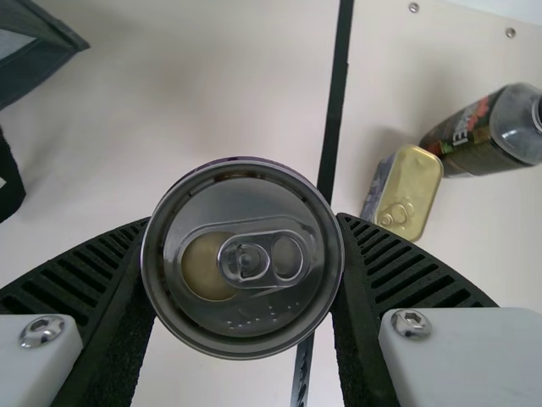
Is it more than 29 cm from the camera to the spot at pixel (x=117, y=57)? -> Yes
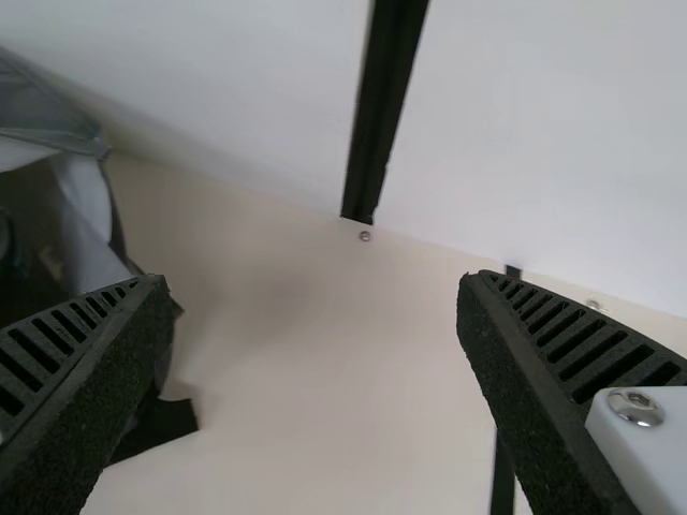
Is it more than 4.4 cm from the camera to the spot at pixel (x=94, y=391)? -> Yes
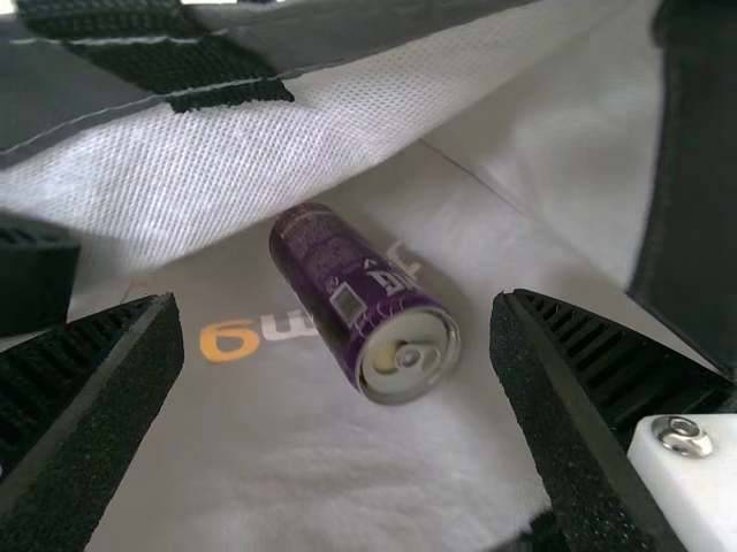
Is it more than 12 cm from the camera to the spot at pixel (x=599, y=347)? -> No
